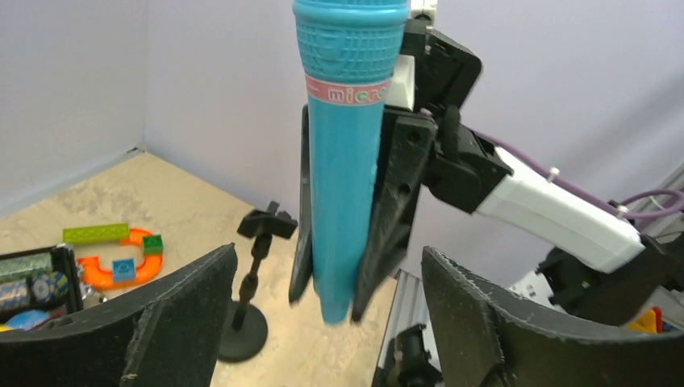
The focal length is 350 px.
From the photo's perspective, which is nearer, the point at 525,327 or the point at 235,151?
the point at 525,327

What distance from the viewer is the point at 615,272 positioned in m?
0.368

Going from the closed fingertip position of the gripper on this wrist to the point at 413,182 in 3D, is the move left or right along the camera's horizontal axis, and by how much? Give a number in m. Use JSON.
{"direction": "right", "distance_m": 0.047}

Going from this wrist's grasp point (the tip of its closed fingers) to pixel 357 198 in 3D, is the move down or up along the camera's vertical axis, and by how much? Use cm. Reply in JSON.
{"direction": "up", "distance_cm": 2.3}

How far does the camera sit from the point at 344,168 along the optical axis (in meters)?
0.161

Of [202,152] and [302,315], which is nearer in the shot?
[302,315]

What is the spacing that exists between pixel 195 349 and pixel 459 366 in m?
0.080

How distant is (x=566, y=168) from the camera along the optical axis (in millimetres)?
621

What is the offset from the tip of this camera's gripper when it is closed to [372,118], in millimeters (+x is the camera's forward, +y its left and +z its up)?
(2, -19, 58)

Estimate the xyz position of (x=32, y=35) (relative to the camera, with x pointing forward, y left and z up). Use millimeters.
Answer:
(547, 502, 257)

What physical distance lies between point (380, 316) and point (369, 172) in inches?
24.46

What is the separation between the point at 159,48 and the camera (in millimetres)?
755

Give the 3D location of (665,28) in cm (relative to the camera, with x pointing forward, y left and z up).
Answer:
(49.3, -45.7, 24.1)

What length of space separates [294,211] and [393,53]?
736 mm

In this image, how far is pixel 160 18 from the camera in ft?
2.367

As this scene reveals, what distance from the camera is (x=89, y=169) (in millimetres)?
753

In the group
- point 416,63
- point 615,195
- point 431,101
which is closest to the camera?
point 416,63

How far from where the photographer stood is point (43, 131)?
63.1 cm

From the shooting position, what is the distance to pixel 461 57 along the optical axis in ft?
0.858

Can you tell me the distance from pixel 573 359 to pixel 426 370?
1.679 feet

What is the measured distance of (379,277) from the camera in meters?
0.206

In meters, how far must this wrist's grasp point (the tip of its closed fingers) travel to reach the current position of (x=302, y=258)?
0.061

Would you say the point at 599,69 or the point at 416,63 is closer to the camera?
the point at 416,63

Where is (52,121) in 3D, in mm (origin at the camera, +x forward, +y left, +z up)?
(638, 550, 140)

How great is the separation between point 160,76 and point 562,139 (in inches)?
33.25

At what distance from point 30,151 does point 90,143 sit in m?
0.120

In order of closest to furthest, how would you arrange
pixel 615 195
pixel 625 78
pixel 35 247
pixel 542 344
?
pixel 542 344
pixel 625 78
pixel 35 247
pixel 615 195
